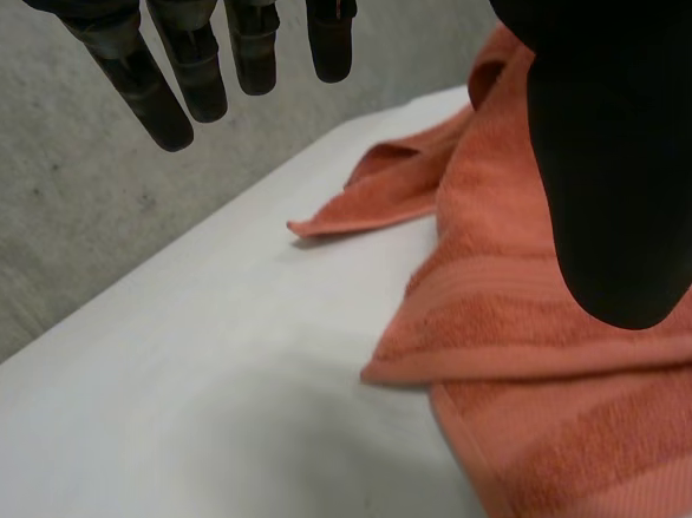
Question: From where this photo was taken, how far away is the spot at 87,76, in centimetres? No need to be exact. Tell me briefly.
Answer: From where the picture was taken, the spot at 87,76 is about 62 cm away.

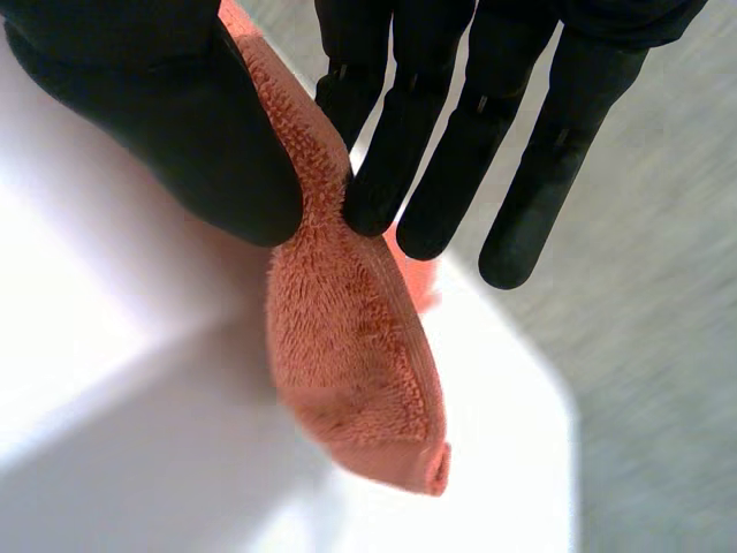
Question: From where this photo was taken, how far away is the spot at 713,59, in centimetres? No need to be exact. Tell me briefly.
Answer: From where the picture was taken, the spot at 713,59 is about 43 cm away.

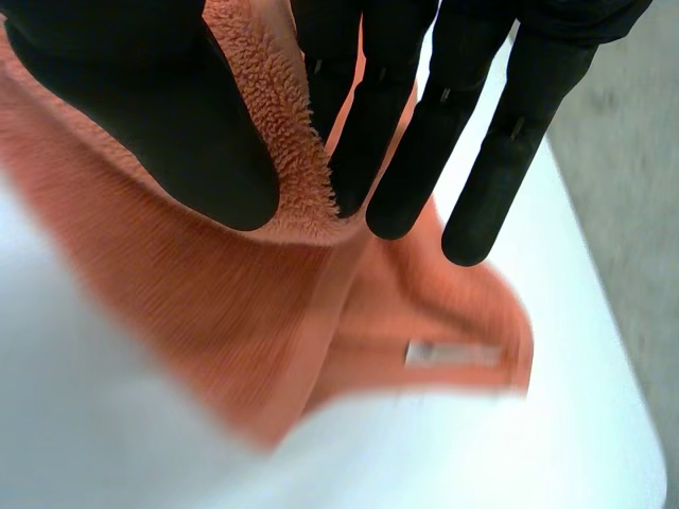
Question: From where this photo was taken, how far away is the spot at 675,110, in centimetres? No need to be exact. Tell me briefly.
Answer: From where the picture was taken, the spot at 675,110 is about 45 cm away.

